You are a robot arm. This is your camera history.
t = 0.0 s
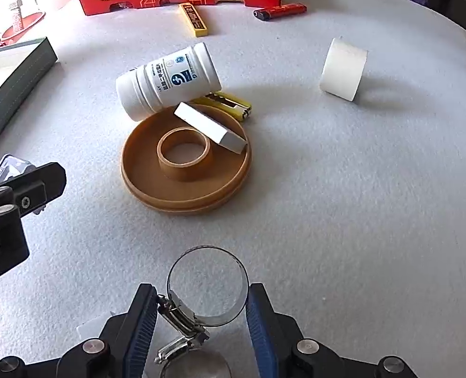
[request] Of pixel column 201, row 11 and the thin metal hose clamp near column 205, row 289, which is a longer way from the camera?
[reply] pixel column 201, row 11
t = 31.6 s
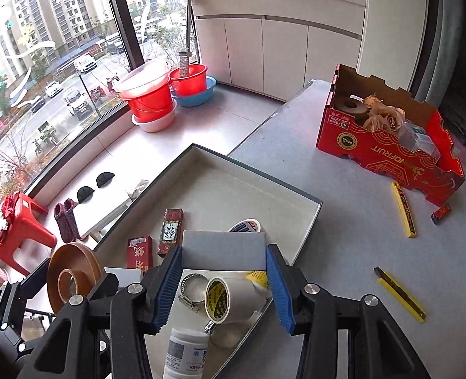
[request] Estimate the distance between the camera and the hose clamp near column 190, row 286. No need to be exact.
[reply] about 215 mm
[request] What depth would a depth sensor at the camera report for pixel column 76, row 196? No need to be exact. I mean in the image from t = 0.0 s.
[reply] about 181 mm
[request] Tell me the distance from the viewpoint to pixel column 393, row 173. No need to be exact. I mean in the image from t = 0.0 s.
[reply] about 194 mm
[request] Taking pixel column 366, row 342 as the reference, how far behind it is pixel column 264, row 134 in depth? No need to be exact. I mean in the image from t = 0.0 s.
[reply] about 75 mm
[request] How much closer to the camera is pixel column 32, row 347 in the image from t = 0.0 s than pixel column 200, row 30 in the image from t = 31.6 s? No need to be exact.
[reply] 1063 mm
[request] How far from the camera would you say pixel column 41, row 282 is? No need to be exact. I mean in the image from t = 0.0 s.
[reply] about 147 mm
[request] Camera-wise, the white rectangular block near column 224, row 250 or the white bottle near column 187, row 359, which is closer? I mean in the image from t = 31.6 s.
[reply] the white rectangular block
